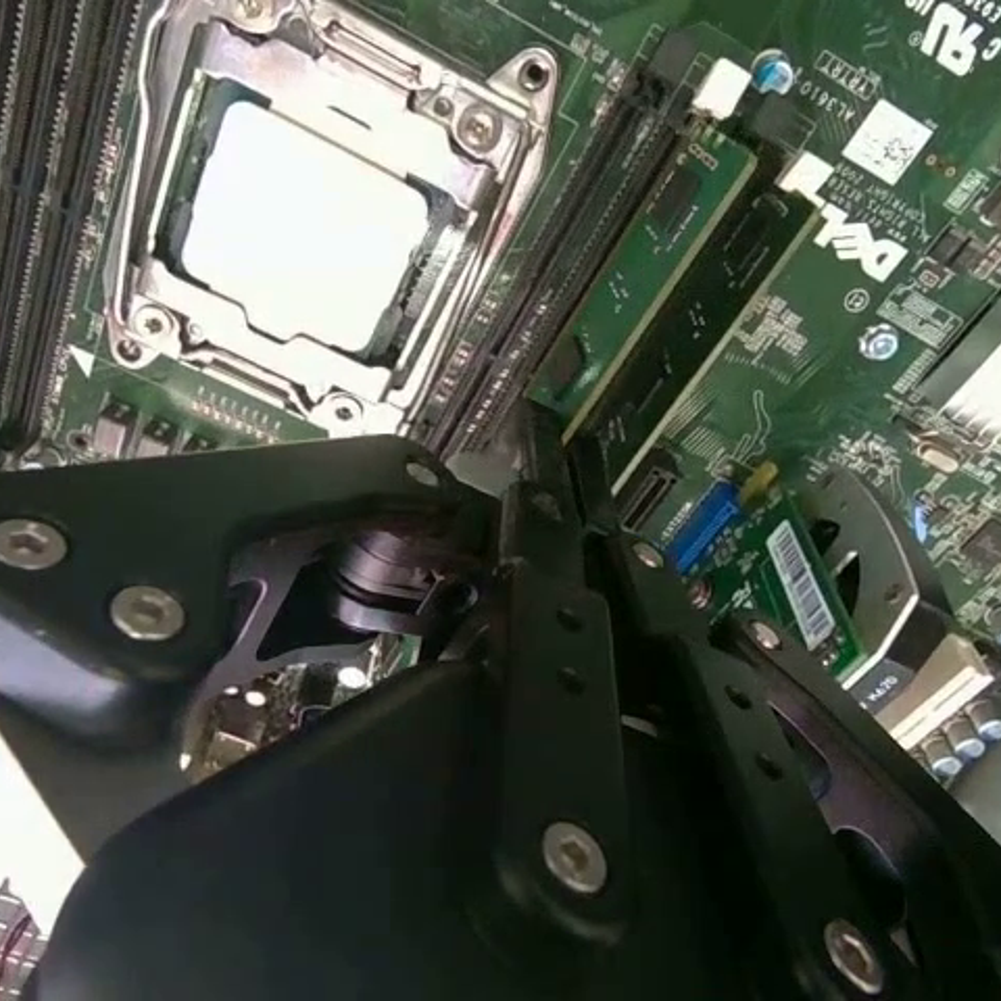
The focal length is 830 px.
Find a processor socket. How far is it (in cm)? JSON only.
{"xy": [330, 188], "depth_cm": 16.4}
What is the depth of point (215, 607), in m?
0.078
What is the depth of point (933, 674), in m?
0.219
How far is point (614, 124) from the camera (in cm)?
15.9
